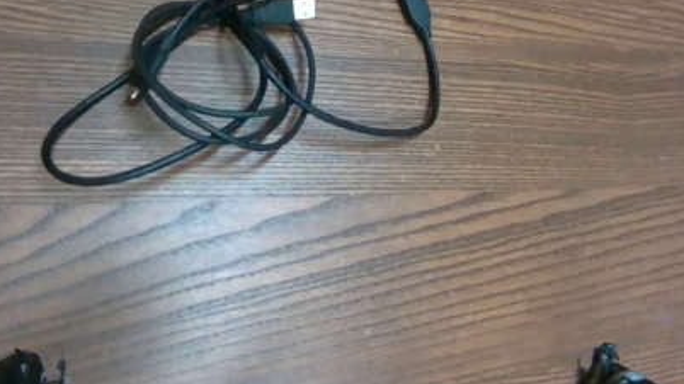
- Report the depth value at the spot at x=531, y=179. I need it in centimeters. Number only.
= 38.7
- The spot at x=113, y=211 — depth in centimeters? Number only.
= 29.1
- Is the spot at x=50, y=152 located more distant from the camera compared to the spot at x=548, y=51? Write 1 for yes and 0 for no.
= 0
- Give the 3D distance separating the spot at x=531, y=179 and the spot at x=113, y=211. I need it in centimeters. Number only.
= 27.2
- Answer this for the image: the spot at x=19, y=101 closer to the camera than the spot at x=419, y=177? Write 1 for yes and 0 for no.
= 1
- How far off is the spot at x=19, y=101 from the spot at x=96, y=148 in centimeters? Number only.
= 4.6
- How much distance separates the camera from the spot at x=96, y=148 in centimeters? Number only.
= 29.3
- I'd like to know the distance between the spot at x=548, y=51 and the spot at x=50, y=152. I need it in centimeters. Number only.
= 34.1
